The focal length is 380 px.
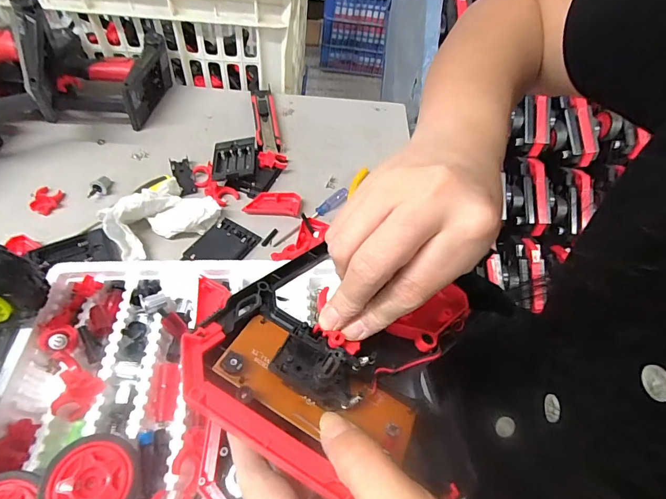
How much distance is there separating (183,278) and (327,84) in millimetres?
1902

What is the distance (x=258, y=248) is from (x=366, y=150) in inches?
8.86

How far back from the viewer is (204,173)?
48.3 centimetres

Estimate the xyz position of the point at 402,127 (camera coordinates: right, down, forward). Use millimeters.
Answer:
(104, -186, 582)

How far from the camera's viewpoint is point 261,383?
0.186m

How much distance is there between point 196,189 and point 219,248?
105 millimetres

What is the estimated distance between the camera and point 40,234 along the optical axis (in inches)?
16.07

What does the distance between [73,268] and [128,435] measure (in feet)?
0.544

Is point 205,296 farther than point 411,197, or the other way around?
point 205,296

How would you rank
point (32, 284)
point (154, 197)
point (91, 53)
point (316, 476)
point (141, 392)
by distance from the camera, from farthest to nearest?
point (91, 53)
point (154, 197)
point (141, 392)
point (32, 284)
point (316, 476)

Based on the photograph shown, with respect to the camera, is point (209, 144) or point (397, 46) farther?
point (397, 46)

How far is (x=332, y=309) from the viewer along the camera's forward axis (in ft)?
0.638

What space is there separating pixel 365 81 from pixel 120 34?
162.4cm

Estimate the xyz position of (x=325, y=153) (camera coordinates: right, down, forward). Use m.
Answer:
(-0.011, -0.137, 0.536)

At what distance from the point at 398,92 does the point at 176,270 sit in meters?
0.629

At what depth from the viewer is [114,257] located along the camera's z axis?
0.399m

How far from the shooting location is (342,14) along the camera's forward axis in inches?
71.75

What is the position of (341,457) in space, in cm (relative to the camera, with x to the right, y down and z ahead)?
(0.3, 8.5, 15.7)

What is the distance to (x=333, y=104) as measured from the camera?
0.610m

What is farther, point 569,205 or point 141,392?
point 569,205

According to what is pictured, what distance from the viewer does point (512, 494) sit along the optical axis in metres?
0.307

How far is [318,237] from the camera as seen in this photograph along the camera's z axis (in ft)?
1.460

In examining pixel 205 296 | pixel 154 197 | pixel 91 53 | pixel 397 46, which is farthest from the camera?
pixel 397 46
